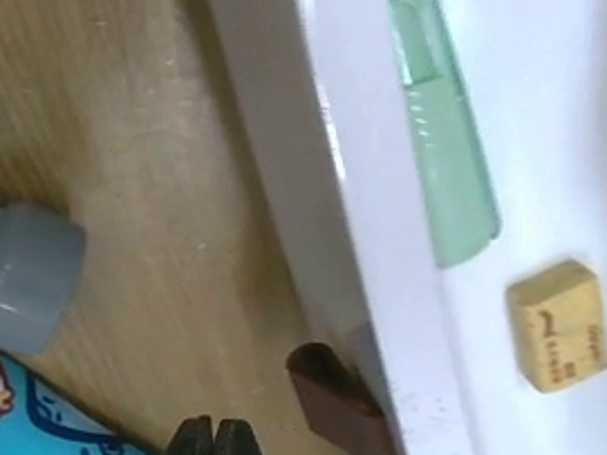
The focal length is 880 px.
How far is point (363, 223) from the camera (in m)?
0.145
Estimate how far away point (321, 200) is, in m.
0.161
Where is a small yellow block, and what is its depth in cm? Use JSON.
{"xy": [556, 312], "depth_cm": 24.1}
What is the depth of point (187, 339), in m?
0.237
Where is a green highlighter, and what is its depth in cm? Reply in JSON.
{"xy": [462, 211], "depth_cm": 21.8}
